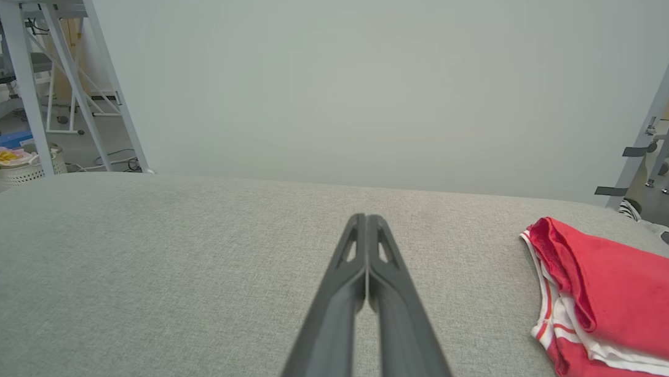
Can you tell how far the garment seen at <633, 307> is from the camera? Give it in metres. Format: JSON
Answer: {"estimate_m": 0.215}
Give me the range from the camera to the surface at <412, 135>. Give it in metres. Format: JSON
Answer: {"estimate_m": 0.656}
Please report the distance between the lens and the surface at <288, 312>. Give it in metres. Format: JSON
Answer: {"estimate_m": 0.266}
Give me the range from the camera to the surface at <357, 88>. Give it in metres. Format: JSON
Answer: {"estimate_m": 0.639}
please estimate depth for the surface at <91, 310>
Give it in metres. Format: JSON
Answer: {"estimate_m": 0.281}
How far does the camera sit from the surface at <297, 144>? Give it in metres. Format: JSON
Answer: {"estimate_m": 0.737}
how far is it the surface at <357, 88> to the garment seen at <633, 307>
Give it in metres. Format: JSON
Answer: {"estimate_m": 0.554}
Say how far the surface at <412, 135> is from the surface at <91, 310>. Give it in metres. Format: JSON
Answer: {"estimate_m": 0.588}
